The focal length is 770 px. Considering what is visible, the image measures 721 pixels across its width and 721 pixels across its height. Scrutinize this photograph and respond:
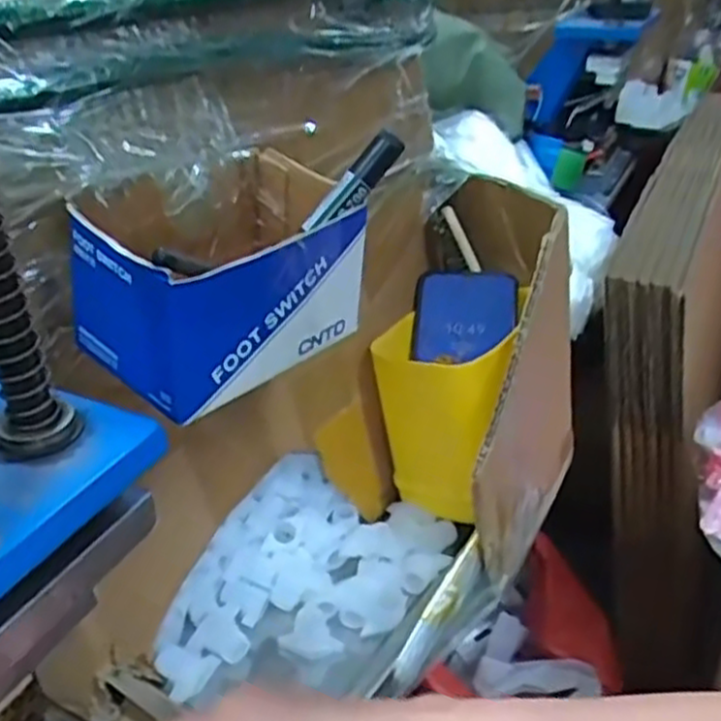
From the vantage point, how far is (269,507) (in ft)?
1.745

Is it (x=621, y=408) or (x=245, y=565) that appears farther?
(x=621, y=408)

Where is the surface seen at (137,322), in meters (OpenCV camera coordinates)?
(-0.092, -0.016, 0.319)

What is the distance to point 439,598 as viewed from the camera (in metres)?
0.478

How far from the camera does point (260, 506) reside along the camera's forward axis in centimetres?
53.2

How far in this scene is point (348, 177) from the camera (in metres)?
0.358

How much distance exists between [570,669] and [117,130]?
83.4 cm

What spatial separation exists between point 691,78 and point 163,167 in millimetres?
1480

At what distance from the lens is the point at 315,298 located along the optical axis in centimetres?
36.7

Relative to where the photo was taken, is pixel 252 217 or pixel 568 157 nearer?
pixel 252 217

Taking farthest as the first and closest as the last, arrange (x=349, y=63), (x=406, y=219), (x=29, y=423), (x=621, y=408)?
(x=621, y=408) > (x=406, y=219) > (x=349, y=63) > (x=29, y=423)

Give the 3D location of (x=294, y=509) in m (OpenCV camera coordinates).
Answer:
(-0.046, 0.103, 0.536)

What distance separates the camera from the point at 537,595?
1.056 metres

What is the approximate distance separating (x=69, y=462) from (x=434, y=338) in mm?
347

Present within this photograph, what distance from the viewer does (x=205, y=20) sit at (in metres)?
0.386

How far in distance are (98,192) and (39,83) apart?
0.052m

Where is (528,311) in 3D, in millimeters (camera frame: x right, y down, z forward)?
(110, -32, 504)

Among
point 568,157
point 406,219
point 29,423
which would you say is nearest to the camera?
point 29,423

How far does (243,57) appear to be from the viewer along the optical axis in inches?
16.08

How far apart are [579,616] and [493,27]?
0.953 meters

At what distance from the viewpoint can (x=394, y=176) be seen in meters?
0.555

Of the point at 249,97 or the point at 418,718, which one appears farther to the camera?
the point at 249,97

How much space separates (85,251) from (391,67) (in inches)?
11.22
